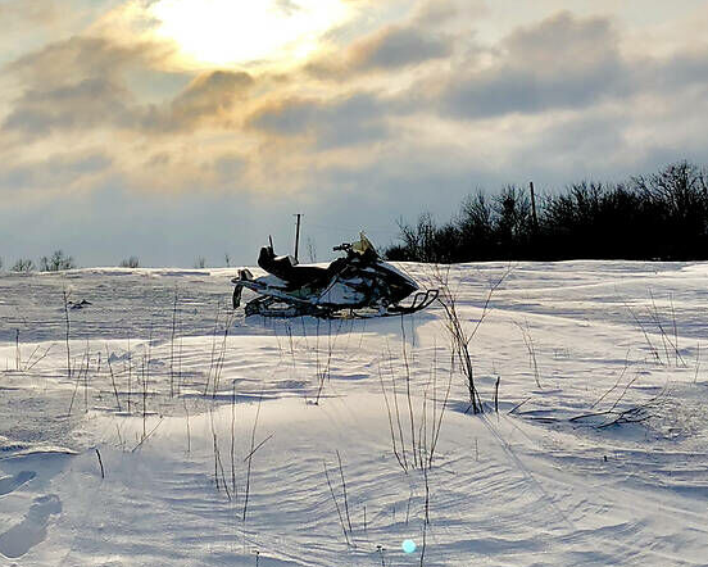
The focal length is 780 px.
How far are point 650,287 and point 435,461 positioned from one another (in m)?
8.16

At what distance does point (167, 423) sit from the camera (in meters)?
4.14

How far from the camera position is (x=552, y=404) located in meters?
4.56

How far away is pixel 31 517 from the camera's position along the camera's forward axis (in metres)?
3.10

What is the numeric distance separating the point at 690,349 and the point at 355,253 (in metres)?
3.95

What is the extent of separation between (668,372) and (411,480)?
8.72ft

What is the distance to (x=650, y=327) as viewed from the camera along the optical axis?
7.48m

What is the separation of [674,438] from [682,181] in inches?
1596

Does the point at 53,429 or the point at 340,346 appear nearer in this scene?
the point at 53,429

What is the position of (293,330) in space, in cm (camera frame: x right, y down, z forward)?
(-65, 50, 827)

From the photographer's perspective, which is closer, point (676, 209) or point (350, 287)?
point (350, 287)

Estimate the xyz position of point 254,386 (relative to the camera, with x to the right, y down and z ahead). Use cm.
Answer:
(-65, 68, 509)

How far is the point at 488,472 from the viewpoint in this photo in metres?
3.49

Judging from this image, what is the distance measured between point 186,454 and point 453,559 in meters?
1.49

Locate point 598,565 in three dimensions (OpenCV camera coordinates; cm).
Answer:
(85, 98, 271)

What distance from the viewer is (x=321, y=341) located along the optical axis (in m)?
7.08

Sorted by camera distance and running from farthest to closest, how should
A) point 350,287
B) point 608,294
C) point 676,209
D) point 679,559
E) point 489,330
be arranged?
point 676,209
point 608,294
point 350,287
point 489,330
point 679,559

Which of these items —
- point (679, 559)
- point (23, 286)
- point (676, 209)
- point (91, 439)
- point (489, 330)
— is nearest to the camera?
point (679, 559)

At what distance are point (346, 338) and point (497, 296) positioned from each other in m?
4.92

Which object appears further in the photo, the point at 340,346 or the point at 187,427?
the point at 340,346

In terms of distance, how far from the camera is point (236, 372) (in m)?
5.56

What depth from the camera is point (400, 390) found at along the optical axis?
4897 mm

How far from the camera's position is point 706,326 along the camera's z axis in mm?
7436
